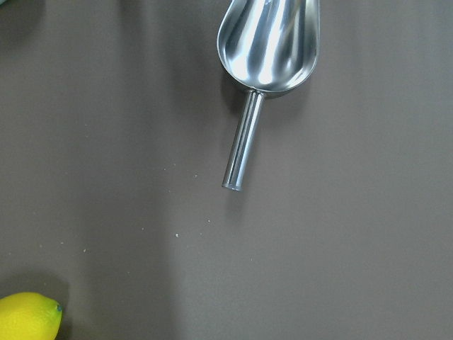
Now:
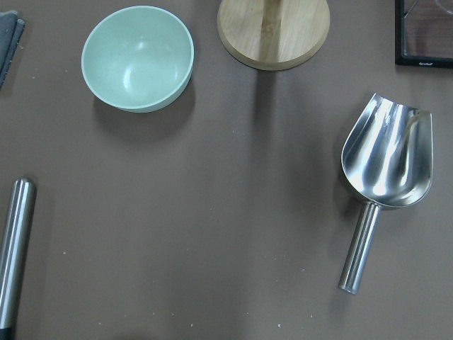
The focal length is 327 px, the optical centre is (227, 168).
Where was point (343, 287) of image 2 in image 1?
[227, 186]
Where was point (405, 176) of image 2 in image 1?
[292, 58]
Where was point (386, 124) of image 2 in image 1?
[268, 1]
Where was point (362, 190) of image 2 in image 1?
[244, 78]
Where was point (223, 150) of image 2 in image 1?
[89, 54]
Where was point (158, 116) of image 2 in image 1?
[3, 21]
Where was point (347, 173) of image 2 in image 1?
[226, 62]
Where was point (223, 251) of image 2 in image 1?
[107, 169]
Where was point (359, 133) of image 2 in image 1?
[239, 13]
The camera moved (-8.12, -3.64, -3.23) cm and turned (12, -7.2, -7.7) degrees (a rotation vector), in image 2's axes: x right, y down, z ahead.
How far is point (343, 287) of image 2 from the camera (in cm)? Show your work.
Same point in image 1: (227, 186)
Lens distortion: small
Corrected for the turn = (227, 186) rotated by (-12, 7.2, 7.7) degrees = (262, 260)
Disparity in x = 262 - 343 = -81 px
Pixels from centre = 262 - 227 = 35 px
Depth = (focal length * move right - pixels from centre * move ahead) / disparity = (327 * (-8.12) - 35 * (-3.23)) / (-81) = (-2655.24 - (-113.05)) / (-81) = -2542.19 / (-81) = 31.4 cm
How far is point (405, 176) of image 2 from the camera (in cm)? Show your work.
Same point in image 1: (292, 58)
Lens distortion: small
Corrected for the turn = (292, 58) rotated by (-12, 7.2, 7.7) degrees = (342, 140)
Disparity in x = 342 - 405 = -63 px
Pixels from centre = 342 - 227 = 115 px
Depth = (focal length * move right - pixels from centre * move ahead) / disparity = (327 * (-8.12) - 115 * (-3.23)) / (-63) = (-2655.24 - (-371.45)) / (-63) = -2283.79 / (-63) = 36.3 cm
